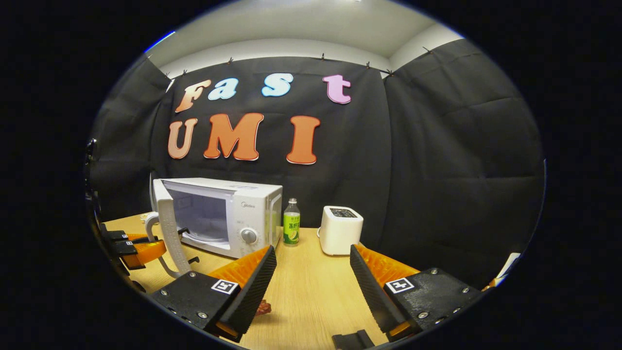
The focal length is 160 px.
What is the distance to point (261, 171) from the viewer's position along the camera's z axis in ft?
2.429

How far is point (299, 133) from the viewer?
0.754 meters

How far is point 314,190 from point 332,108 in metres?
0.515

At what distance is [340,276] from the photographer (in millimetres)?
337

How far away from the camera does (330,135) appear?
77.2cm

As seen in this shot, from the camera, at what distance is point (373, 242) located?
2.632 ft

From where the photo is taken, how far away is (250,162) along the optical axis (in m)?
0.733

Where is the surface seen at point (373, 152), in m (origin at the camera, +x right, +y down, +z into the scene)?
(0.341, -0.158, 0.796)

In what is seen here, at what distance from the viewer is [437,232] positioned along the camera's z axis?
0.479 m

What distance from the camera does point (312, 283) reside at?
0.306m

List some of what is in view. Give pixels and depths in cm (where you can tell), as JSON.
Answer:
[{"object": "microwave door", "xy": [167, 228]}, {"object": "desk", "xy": [311, 287], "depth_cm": 28.8}]

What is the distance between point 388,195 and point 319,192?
410 millimetres

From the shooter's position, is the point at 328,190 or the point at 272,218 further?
the point at 328,190

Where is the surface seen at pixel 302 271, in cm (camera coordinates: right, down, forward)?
(-2.6, 29.4, 35.7)

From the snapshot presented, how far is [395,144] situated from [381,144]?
0.102m

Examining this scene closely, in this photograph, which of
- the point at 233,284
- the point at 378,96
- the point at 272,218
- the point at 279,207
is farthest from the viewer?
the point at 378,96

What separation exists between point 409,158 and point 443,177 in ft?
0.809

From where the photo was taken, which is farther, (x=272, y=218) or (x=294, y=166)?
(x=294, y=166)
